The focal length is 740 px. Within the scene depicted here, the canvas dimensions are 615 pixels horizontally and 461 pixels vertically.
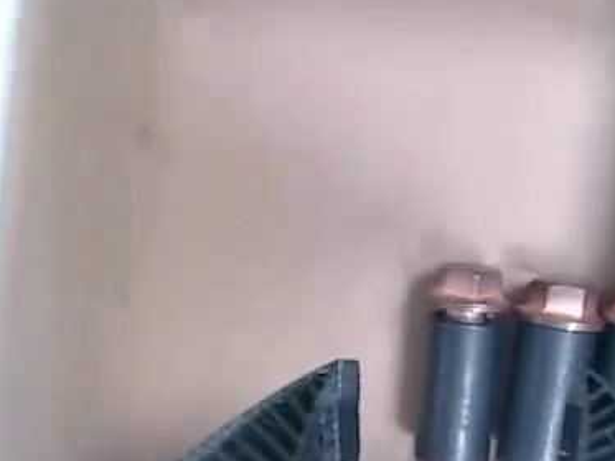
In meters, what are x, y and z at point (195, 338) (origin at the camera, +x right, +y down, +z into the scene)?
(-0.029, 0.029, 0.200)

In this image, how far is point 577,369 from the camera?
157 millimetres

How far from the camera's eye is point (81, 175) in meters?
0.18

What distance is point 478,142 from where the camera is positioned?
184mm

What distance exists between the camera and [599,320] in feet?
0.52

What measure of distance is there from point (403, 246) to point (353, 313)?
0.071ft

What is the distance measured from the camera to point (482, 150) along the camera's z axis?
183mm

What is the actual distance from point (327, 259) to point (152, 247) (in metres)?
0.05

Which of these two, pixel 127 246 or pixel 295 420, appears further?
pixel 127 246

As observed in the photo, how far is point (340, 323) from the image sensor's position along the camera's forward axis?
190mm

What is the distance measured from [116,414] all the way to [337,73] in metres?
0.11

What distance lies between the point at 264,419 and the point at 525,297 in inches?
3.15

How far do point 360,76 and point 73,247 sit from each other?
0.267 ft

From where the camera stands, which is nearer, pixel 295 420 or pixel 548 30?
pixel 295 420

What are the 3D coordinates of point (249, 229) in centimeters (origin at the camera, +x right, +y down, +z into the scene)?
(-1.5, 0.0, 20.0)

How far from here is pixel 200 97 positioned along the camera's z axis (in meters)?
0.20

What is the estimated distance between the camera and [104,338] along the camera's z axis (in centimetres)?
19.7

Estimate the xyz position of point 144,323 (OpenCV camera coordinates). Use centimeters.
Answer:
(-4.3, 2.5, 20.3)

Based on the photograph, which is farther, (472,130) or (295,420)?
(472,130)

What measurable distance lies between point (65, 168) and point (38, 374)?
0.155 feet

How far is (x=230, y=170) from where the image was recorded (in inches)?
7.95
